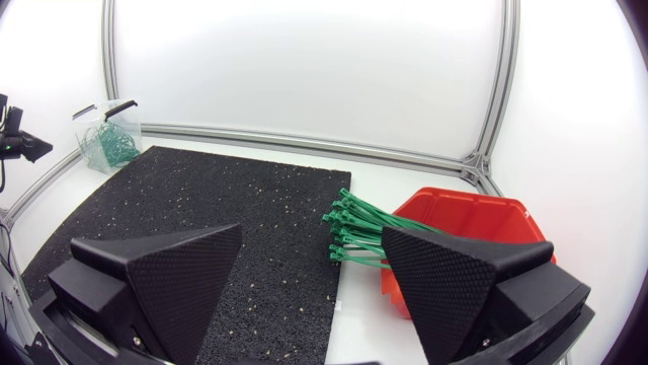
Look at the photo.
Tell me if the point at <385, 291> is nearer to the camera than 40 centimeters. yes
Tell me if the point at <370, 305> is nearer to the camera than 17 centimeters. no
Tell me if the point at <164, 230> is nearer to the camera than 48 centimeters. yes
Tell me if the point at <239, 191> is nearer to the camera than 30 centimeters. no
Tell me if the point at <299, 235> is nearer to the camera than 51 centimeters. yes
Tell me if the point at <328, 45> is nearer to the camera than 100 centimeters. yes
